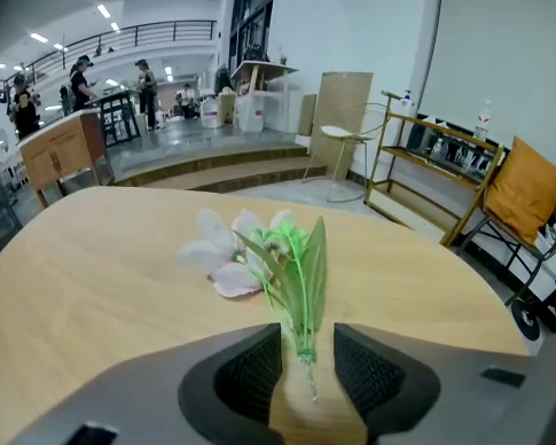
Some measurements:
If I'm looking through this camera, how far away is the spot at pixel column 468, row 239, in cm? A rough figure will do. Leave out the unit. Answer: 50
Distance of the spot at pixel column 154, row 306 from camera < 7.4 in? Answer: yes
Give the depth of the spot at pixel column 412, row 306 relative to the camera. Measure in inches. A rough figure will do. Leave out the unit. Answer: 4
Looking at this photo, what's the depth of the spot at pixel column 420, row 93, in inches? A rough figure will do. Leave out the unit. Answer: 36
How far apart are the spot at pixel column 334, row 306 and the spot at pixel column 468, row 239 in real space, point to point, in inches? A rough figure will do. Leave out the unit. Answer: 35
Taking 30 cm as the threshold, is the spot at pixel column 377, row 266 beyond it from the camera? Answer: no
